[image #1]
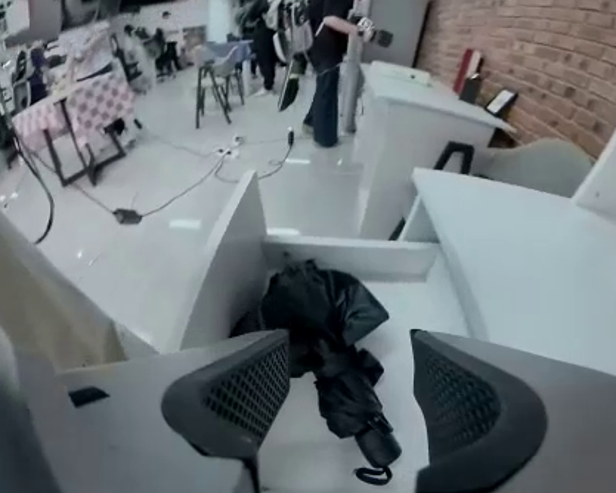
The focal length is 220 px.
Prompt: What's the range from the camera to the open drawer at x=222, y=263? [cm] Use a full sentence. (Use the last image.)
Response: In camera coordinates, the open drawer at x=222, y=263 has a depth of 24.6 centimetres.

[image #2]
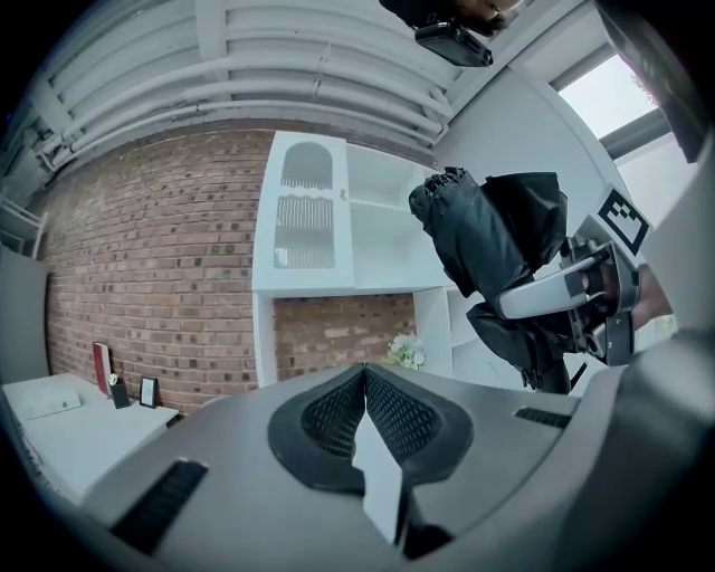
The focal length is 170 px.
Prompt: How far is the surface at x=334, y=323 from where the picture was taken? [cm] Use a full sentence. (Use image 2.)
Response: The surface at x=334, y=323 sits 78.2 centimetres from the camera.

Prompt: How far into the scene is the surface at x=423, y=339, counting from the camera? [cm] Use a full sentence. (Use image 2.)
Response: Looking through the camera, the surface at x=423, y=339 is about 78.0 centimetres away.

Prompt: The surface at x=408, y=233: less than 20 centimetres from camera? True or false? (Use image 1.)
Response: false

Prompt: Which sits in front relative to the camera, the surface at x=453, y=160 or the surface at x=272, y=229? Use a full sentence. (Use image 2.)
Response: Comparing how far the surface at x=453, y=160 and the surface at x=272, y=229 are from the camera, the nearer is the surface at x=272, y=229.

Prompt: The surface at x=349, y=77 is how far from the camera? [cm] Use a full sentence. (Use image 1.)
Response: Seen from the camera, the surface at x=349, y=77 lies at a depth of 161.5 centimetres.

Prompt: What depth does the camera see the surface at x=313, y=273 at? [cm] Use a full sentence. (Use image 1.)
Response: The photo places the surface at x=313, y=273 at a depth of 31.9 centimetres.

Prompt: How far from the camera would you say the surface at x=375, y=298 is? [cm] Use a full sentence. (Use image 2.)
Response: The camera depth at the surface at x=375, y=298 is 87.4 centimetres.

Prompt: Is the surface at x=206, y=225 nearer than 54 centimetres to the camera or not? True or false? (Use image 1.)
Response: false

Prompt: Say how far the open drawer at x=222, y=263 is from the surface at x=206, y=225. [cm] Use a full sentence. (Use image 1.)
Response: The distance separating the open drawer at x=222, y=263 and the surface at x=206, y=225 is roughly 115.6 centimetres.

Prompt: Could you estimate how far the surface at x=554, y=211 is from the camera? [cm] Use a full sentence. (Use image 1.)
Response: The z-distance from the camera to the surface at x=554, y=211 is 20.9 centimetres.

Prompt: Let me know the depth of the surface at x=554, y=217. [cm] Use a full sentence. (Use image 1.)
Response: The surface at x=554, y=217 has a depth from the camera of 19.9 centimetres.

